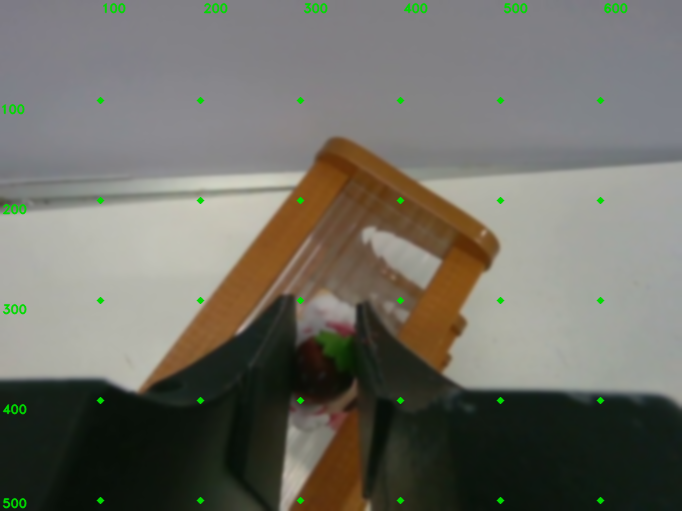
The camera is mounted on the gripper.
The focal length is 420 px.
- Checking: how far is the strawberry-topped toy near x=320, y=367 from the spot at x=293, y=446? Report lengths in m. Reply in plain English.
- They're about 0.078m apart.
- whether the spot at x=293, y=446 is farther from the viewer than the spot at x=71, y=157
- No.
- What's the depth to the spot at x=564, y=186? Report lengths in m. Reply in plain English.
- The spot at x=564, y=186 sits about 0.574m away.
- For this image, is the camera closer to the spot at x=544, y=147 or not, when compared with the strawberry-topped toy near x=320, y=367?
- No.
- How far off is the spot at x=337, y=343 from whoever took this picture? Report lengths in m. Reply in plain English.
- About 0.137m.
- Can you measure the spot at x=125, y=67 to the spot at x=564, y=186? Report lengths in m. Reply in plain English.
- approx 0.545m
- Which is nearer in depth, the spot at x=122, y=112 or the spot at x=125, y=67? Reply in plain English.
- Looks like the spot at x=125, y=67.
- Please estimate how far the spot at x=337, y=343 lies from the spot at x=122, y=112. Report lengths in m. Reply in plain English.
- About 0.396m, straight-line.
